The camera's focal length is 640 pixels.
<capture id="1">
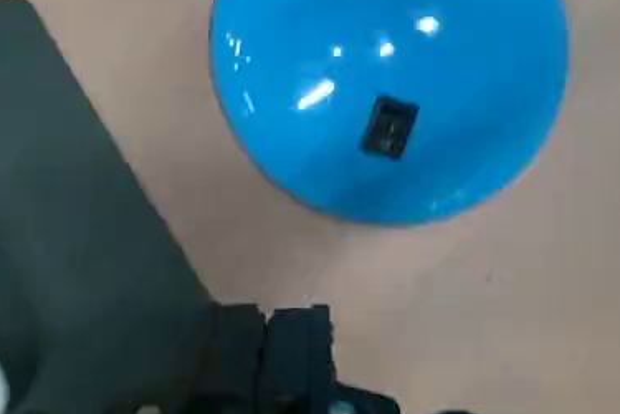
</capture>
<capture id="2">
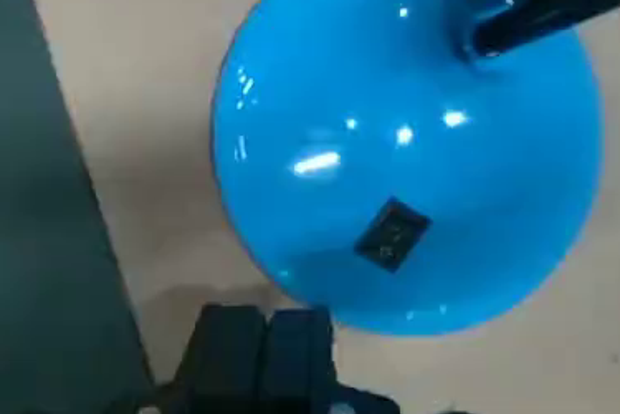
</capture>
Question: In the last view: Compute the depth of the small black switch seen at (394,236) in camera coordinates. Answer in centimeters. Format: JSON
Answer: {"result_cm": 19.0}

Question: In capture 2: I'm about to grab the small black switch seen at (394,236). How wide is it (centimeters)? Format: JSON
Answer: {"result_cm": 2.0}

